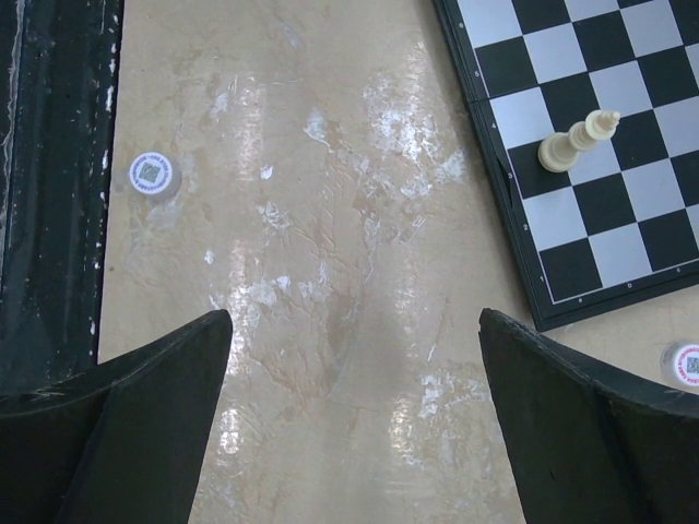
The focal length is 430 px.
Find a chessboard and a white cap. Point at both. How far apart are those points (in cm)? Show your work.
Chessboard: pixel (603, 231), depth ≈ 28.3 cm
White cap: pixel (154, 177), depth ≈ 28.4 cm
Gap in the image plane ≈ 30.0 cm
Depth gap = 28.4 − 28.3 = 0.1 cm
Total distance = √(gap in the image plane² + depth gap²) = √(30.0² + 0.1²) = 30.0 cm
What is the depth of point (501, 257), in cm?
30.0
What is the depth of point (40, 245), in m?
0.286
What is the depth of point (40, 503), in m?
0.064
